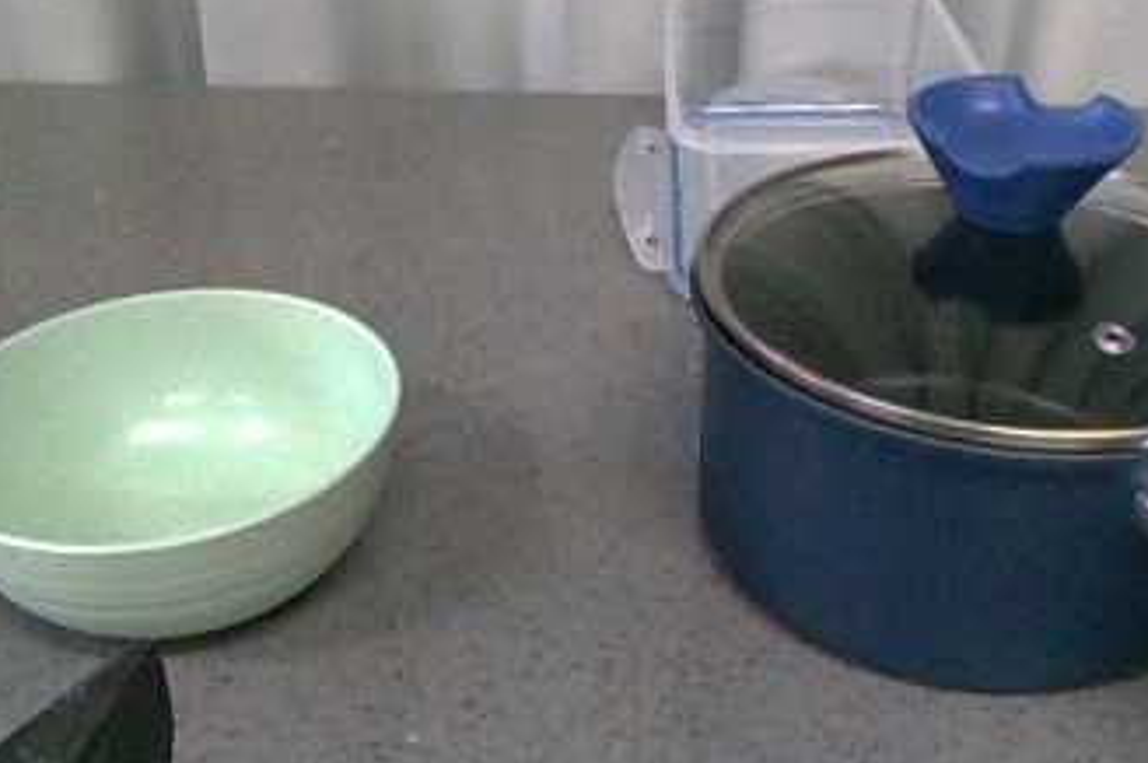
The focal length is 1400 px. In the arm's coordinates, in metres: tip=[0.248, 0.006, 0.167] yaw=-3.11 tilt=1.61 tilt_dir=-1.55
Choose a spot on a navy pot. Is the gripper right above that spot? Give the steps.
Navy pot: pixel (1006, 453)
Spot straight below the gripper: below the picture
Gap right in the picture ≈ 0.083 m
Gap up in the picture ≈ 0.197 m
Picture right, in the arm's axes = (cos(yaw), sin(yaw)) = (cos(-3.11), sin(-3.11)) = (-1.000, -0.032)
Picture up, in the arm's axes = (-sin(yaw), cos(yaw)) = (0.032, -1.000)
Move = gap right × picture right + gap up × picture up = 0.083 × (-1.000, -0.032) + 0.197 × (0.032, -1.000) = (-0.077, -0.200) m
New position = tip + move = (0.248, 0.006) + (-0.077, -0.200) = (0.171, -0.194) m
Distance to move = √((-0.077)² + (-0.200)²) = 0.214 m
Lined up (within 0.02 m)? 0.214 ≥ 0.02, so no
